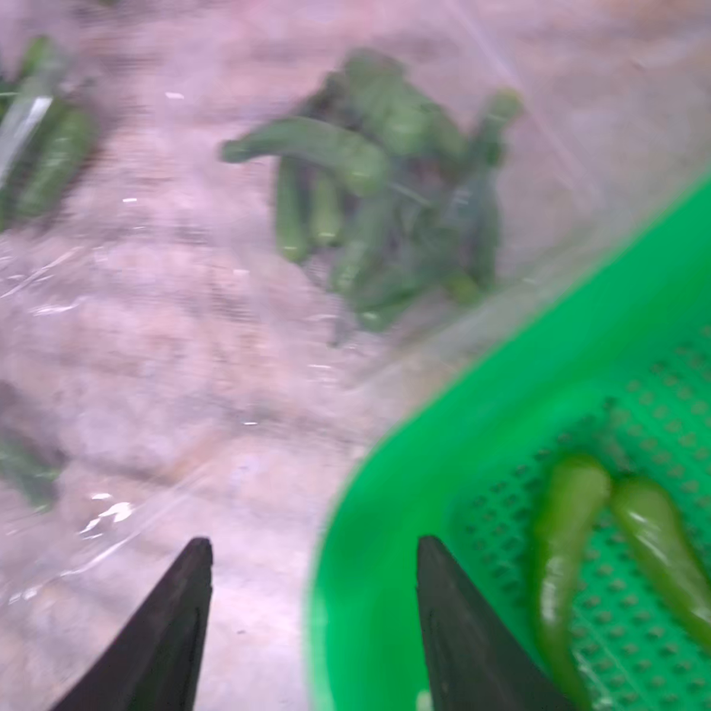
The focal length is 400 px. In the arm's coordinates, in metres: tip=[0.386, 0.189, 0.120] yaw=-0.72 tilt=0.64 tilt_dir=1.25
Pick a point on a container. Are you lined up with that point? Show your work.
Container: pixel (707, 366)
Going straight down, the gripper lands at: (333, 539)
Offset right in the picture: about 0.137 m
Offset up in the picture: about 0.050 m
Picture right, in the arm's axes = (cos(yaw), sin(yaw)) = (cos(-0.72), sin(-0.72)) = (0.752, -0.659)
Picture up, in the arm's axes = (-sin(yaw), cos(yaw)) = (0.659, 0.752)
Move = offset right * picture right + offset up * picture up = 0.137 * (0.752, -0.659) + 0.050 * (0.659, 0.752) = (0.136, -0.053) m
New position = tip + move = (0.386, 0.189) + (0.136, -0.053) = (0.522, 0.136) m
Distance to move = sqrt(0.136^2 + (-0.053)^2) = 0.146 m
Lined up (within 0.02 m)? 0.146 >= 0.02, so no
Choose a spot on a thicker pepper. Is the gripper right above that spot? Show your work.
Thicker pepper: pixel (576, 495)
Going straight down, the gripper lands at: (333, 539)
Offset right in the picture: about 0.083 m
Offset up in the picture: about 0.001 m
Picture right, in the arm's axes = (cos(yaw), sin(yaw)) = (cos(-0.72), sin(-0.72)) = (0.752, -0.659)
Picture up, in the arm's axes = (-sin(yaw), cos(yaw)) = (0.659, 0.752)
Move = offset right * picture right + offset up * picture up = 0.083 * (0.752, -0.659) + 0.001 * (0.659, 0.752) = (0.063, -0.054) m
New position = tip + move = (0.386, 0.189) + (0.063, -0.054) = (0.449, 0.135) m
Distance to move = sqrt(0.063^2 + (-0.054)^2) = 0.083 m
Lined up (within 0.02 m)? 0.083 >= 0.02, so no
